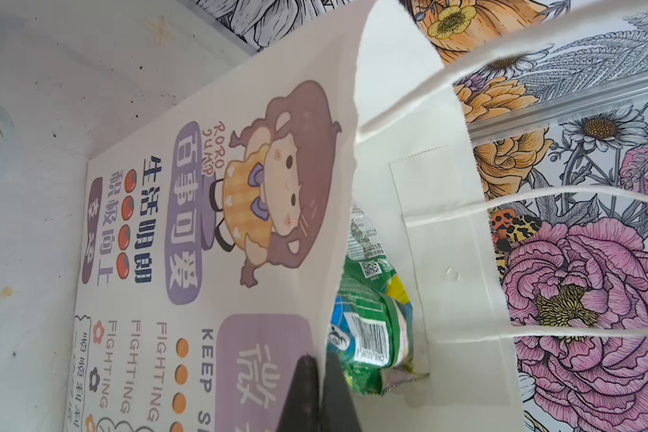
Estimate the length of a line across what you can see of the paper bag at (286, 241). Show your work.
Physical span ~ 28.5 cm
Endpoints: (82, 244), (490, 240)
Span in pixels = sqrt((490 - 82)**2 + (244 - 240)**2) = 408 px
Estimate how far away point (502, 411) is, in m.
0.19
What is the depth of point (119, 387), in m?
0.18
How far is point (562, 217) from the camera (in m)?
0.65
